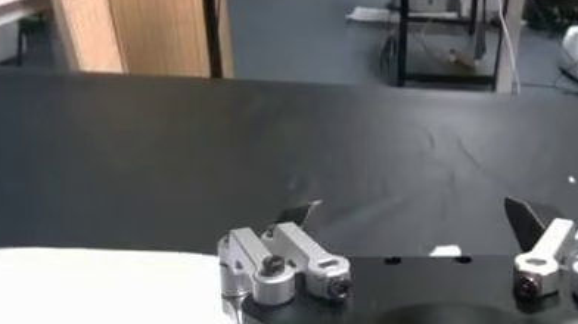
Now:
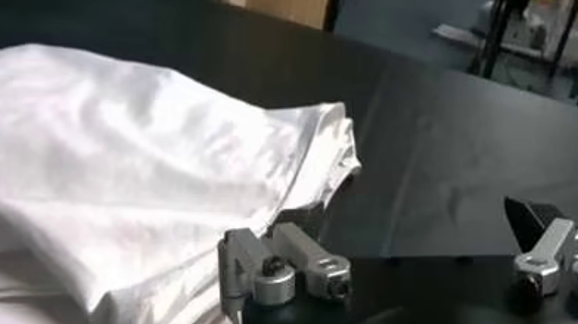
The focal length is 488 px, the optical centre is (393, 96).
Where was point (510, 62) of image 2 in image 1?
[429, 29]
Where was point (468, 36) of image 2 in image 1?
[384, 13]
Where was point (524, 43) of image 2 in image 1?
[439, 8]
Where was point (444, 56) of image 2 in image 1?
[364, 39]
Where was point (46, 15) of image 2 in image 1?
out of view
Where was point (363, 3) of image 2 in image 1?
[271, 5]
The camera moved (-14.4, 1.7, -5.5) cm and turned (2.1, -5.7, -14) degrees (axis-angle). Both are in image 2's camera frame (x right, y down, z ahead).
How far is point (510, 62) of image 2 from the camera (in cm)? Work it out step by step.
In image 1: (429, 29)
Lens distortion: small
With the camera's turn undone = (429, 29) rotated by (-2.1, 5.7, 14) degrees = (491, 63)
Shift in x = 491 - 510 = -19 px
Pixels from centre = 491 - 393 = 98 px
Depth = (focal length * move right - pixels from centre * move ahead) / shift = (488 * (-14.4) - 98 * (-5.5)) / (-19) = (-7027.2 - (-539)) / (-19) = -6488.2 / (-19) = 341.5 cm
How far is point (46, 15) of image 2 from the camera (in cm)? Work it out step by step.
In image 1: out of view, so can't triangulate
Depth by eye ≈ 51.6 cm
